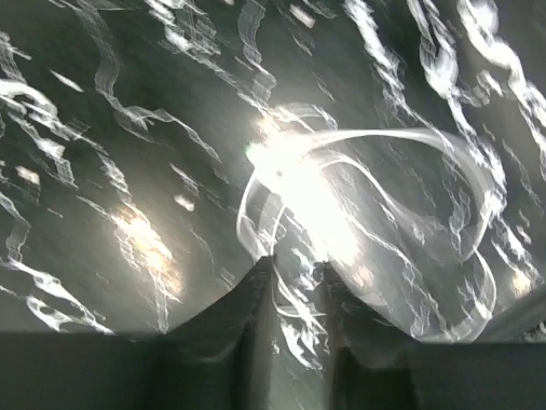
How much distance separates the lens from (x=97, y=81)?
25.2cm

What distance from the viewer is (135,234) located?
0.889ft

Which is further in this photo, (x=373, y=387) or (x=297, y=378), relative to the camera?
(x=297, y=378)

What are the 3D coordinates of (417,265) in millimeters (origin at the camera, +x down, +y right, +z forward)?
(45, 106, 302)

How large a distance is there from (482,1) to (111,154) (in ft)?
0.851

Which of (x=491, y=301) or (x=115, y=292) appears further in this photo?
(x=491, y=301)

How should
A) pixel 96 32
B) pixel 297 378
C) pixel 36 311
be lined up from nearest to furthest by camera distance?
pixel 96 32 < pixel 36 311 < pixel 297 378

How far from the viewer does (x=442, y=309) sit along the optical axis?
312 millimetres

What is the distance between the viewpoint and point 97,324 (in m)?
0.278

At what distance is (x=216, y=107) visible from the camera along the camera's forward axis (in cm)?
26.3

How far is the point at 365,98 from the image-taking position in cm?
27.4

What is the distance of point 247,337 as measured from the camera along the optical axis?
7.9cm

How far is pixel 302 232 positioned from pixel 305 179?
0.036 meters

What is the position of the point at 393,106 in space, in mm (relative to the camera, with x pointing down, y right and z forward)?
(-66, 81, 277)

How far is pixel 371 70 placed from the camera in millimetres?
271

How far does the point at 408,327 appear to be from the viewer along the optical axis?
1.018ft

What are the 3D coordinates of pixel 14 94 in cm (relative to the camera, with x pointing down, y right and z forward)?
(-6.2, -14.6, 24.8)

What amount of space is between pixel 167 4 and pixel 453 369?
26.4 centimetres

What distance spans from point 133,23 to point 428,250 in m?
0.244

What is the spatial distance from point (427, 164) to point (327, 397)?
0.820ft

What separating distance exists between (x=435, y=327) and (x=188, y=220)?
0.663 ft

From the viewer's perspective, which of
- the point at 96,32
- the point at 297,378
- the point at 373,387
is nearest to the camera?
the point at 373,387

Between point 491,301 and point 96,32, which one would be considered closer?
point 96,32
